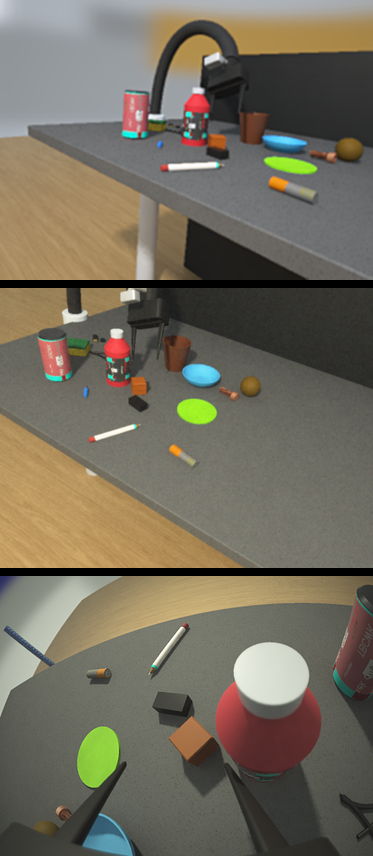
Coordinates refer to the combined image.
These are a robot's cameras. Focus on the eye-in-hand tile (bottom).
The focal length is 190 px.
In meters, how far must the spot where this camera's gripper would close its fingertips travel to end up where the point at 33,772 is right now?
0.431

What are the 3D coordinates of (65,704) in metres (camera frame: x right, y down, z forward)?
(-0.287, -0.028, 0.373)

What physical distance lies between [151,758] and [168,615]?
203.9 centimetres

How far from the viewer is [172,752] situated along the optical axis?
0.223 meters

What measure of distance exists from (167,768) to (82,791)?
15.9 cm

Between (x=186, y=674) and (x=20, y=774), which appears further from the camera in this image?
(x=20, y=774)

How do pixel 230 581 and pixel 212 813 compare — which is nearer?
pixel 212 813

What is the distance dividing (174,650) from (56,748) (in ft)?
1.036

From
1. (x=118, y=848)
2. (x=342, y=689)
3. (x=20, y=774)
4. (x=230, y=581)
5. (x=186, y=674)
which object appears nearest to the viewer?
(x=342, y=689)

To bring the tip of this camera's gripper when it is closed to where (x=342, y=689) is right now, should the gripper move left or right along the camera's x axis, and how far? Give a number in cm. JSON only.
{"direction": "right", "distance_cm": 19.3}

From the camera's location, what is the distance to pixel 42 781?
0.304 metres

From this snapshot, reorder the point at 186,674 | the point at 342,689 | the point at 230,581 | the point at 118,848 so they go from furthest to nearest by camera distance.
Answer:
the point at 230,581 > the point at 186,674 > the point at 118,848 > the point at 342,689

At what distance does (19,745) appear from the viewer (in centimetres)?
42.4

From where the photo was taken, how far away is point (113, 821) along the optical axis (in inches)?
7.11

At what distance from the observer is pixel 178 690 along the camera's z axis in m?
0.259

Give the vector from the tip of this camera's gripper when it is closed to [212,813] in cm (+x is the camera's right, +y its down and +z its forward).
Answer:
(3.6, 6.7, 4.2)

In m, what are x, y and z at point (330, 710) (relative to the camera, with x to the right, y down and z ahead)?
(0.166, -0.006, 0.169)

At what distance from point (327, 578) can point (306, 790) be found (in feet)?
8.514

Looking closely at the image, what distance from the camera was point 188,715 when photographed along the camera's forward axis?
23.7 cm

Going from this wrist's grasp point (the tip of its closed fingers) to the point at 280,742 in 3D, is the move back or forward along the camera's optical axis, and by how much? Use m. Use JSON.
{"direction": "back", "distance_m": 0.057}

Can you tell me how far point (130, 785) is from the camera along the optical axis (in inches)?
8.87

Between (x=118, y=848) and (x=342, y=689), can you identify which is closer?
(x=342, y=689)

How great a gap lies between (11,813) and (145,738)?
553 mm

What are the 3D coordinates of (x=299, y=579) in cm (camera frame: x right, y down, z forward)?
(130.9, -157.9, 144.2)

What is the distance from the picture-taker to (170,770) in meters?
0.215

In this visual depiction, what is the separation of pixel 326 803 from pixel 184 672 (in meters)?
0.250

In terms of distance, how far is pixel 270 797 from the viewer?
162 millimetres
